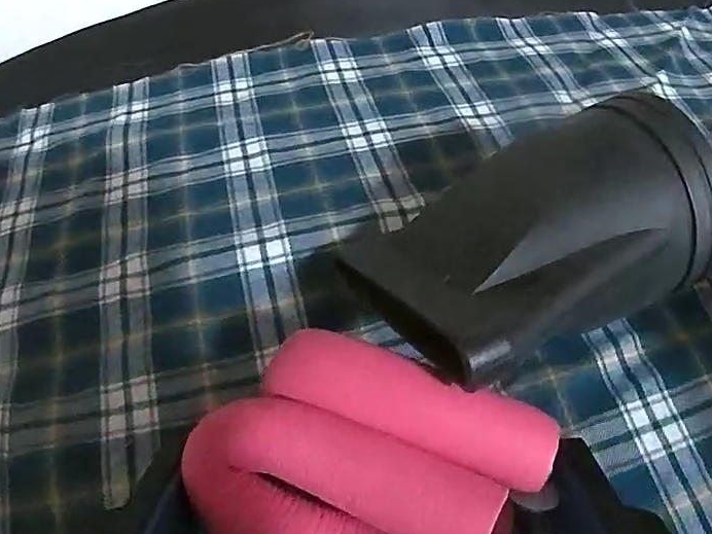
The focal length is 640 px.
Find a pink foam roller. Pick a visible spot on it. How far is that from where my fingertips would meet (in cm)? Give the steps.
Where the fingertips would meet: at (379, 447), depth ≈ 13.1 cm
Pink foam roller: at (492, 434), depth ≈ 9.8 cm
Ahead = object depth − fingertip depth = 9.8 − 13.1 = -3.3 cm
Right of the fingertips ≈ 1.8 cm
Down from the fingertips ≈ -1.1 cm
Distance = √(ahead² + right² + down²) = √((-3.3)² + 1.8² + (-1.1)²) = 3.9 cm
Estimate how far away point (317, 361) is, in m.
0.11
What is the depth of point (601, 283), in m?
0.11
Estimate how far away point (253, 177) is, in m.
0.18
